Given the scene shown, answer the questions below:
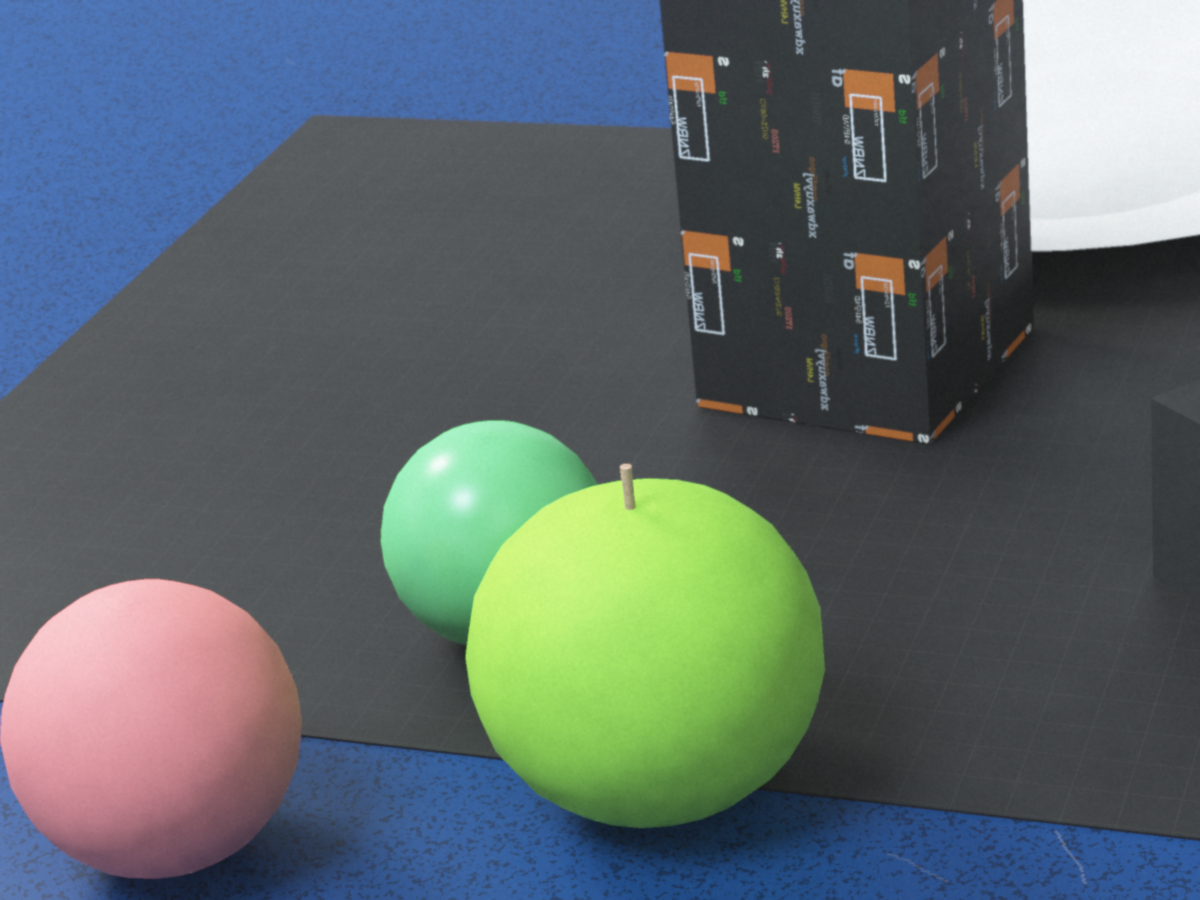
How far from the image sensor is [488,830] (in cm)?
66.7

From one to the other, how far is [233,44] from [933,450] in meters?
0.460

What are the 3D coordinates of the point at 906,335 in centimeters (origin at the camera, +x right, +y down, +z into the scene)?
(8.3, -3.1, 79.5)

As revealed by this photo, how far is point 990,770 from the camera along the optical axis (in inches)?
26.25

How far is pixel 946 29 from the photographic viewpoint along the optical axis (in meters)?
0.773

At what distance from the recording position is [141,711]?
24.55 inches

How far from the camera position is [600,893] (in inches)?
25.25

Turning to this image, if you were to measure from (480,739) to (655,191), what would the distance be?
33.1 cm

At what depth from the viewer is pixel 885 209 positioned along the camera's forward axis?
30.69 inches

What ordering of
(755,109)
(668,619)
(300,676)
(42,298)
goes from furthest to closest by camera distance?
(42,298)
(755,109)
(300,676)
(668,619)

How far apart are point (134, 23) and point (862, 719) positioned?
61.7cm

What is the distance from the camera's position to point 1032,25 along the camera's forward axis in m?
1.061

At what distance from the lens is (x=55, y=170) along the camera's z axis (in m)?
1.061

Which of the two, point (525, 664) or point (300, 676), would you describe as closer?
point (525, 664)

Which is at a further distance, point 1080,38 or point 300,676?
point 1080,38

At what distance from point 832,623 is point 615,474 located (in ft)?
0.340

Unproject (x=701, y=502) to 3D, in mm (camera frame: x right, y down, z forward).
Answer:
(22, 12, 643)
